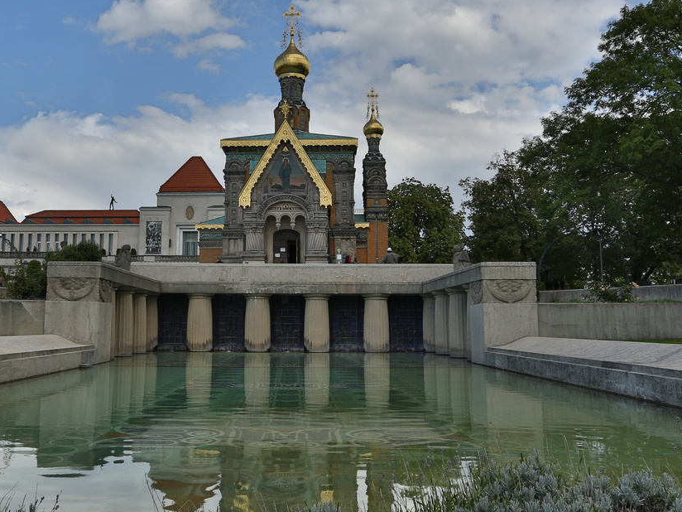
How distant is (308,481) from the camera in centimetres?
769

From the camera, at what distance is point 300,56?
64.1m

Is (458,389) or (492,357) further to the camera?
(492,357)

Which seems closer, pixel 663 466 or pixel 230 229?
pixel 663 466

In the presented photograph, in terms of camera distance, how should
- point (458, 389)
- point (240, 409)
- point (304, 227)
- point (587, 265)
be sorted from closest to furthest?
point (240, 409)
point (458, 389)
point (587, 265)
point (304, 227)

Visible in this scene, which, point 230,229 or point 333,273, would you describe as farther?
point 230,229

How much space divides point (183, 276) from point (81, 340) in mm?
9780

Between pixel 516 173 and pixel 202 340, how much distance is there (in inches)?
1321

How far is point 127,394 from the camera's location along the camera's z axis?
1544 centimetres

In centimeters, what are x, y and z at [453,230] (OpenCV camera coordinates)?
(1026, -247, 6739)

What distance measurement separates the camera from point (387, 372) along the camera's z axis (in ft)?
74.4

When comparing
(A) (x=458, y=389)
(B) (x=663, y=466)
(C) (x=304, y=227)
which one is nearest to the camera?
(B) (x=663, y=466)

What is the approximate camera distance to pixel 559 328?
23.4m

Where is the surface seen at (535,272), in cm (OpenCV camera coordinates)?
(606, 45, 2314)

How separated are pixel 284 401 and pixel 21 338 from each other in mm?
9120

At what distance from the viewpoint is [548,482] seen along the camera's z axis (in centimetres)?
506

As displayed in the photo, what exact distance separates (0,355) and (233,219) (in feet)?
131

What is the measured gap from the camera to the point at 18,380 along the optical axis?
1709 centimetres

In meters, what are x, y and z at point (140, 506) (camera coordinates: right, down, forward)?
(-1.84, 2.27, 6.58)

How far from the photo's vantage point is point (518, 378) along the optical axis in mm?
19411

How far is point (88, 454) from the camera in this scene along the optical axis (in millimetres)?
8970

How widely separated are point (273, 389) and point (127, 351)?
12193mm

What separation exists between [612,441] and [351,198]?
165 feet
